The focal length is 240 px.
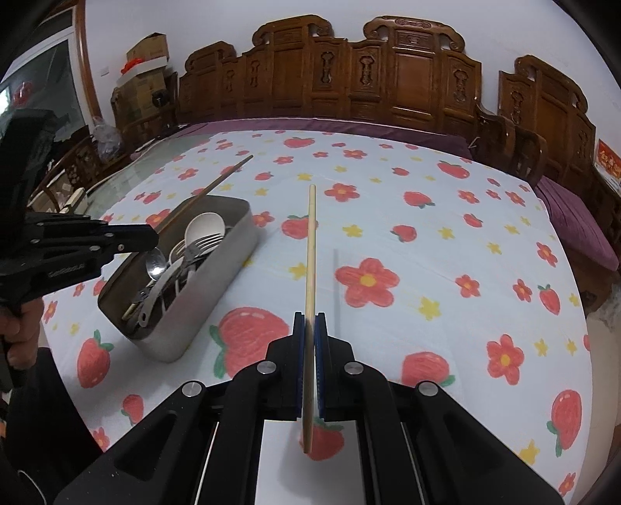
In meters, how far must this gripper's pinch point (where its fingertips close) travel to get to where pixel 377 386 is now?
0.065

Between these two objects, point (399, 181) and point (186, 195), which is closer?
point (399, 181)

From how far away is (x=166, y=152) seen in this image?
704 mm

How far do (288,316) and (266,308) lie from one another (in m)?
0.026

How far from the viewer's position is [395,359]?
0.629 feet

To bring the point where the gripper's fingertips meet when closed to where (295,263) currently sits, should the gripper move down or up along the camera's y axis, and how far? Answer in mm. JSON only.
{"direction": "up", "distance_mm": 35}

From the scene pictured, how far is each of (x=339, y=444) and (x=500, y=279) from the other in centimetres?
26.7

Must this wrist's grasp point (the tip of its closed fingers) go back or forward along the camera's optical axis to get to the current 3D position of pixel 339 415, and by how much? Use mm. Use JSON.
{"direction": "back", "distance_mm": 62}

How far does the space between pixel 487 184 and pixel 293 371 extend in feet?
1.786

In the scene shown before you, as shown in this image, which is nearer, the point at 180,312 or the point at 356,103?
the point at 180,312

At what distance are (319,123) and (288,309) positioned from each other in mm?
1089

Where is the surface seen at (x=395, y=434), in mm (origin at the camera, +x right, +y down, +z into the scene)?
(23, 45, 48)

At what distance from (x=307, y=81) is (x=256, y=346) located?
1.377m

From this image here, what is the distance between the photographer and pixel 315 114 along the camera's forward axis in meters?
1.148

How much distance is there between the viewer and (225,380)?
18.9 centimetres

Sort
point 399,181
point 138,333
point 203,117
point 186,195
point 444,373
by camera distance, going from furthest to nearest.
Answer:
point 203,117, point 186,195, point 399,181, point 138,333, point 444,373

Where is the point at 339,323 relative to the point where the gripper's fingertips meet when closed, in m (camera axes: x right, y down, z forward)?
(0.028, 0.022, 0.094)

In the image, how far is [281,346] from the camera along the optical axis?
0.094 meters

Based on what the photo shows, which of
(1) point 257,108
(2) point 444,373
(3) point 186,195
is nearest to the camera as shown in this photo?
(2) point 444,373

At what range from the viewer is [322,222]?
0.327 meters

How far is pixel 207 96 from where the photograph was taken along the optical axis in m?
1.337

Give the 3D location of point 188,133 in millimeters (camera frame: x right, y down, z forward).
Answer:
(-802, -853, 1280)

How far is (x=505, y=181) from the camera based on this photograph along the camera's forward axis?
1.338 feet

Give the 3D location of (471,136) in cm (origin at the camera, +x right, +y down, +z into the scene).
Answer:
(78.3, -60.7, 83.6)

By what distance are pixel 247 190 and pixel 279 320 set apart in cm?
26.9

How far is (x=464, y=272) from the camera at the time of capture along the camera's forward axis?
9.82 inches
